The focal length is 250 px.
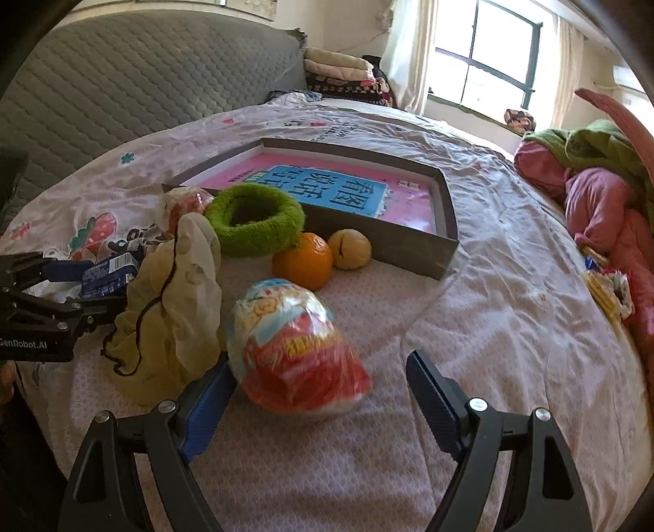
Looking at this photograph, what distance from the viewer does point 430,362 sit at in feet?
0.309

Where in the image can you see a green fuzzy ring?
[256, 218]

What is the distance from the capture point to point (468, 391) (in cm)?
11.8

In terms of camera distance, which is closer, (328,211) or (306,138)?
(328,211)

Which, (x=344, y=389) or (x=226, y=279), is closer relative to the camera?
(x=344, y=389)

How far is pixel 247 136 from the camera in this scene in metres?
0.454

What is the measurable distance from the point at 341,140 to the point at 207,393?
21.31 inches

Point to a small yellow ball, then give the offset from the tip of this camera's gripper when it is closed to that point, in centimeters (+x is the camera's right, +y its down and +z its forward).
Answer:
[350,249], offset (1.6, -6.2, 4.0)

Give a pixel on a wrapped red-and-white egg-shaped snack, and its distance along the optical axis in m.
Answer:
[294, 348], 0.086 m

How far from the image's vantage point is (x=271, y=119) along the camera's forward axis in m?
0.570

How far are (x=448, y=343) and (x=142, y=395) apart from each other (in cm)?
17.7

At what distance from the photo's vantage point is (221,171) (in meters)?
0.313

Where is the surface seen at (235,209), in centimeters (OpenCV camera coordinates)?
(-6.7, -5.8, 17.4)

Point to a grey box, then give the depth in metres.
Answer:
[408,245], 0.181 metres

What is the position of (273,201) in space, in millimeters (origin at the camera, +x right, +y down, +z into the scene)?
(-36, -60, 168)

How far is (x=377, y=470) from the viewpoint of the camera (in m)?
0.091

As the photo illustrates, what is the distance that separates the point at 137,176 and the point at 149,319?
1.277 ft

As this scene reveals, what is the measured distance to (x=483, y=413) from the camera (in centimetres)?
6.1

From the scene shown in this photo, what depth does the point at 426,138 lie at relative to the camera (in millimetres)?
577

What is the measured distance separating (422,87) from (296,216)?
8.869ft

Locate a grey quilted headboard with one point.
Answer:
(122, 77)

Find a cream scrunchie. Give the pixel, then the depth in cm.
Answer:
[171, 303], 8.9 cm

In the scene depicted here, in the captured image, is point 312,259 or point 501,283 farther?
point 501,283
